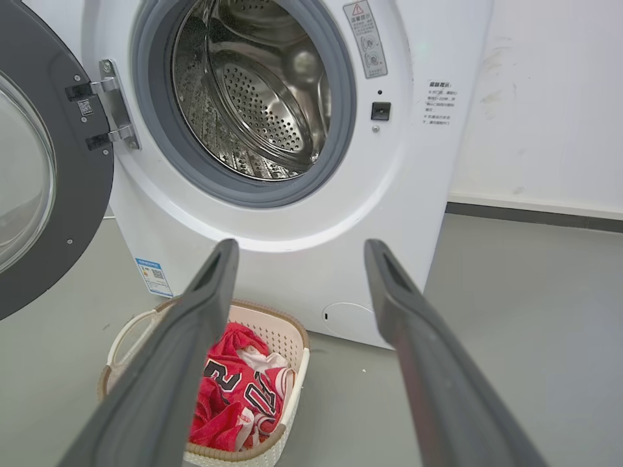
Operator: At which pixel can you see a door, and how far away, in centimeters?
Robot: (x=84, y=195), 47.0 cm
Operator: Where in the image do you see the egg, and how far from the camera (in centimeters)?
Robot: I don't see any egg in this image.
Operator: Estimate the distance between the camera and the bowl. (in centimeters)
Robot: I don't see the bowl anywhere in the frame.
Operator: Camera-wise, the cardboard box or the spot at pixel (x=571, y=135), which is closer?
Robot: This photo doesn't show any cardboard box.
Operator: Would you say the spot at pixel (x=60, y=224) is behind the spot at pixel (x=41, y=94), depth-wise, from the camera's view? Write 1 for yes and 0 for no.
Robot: 1
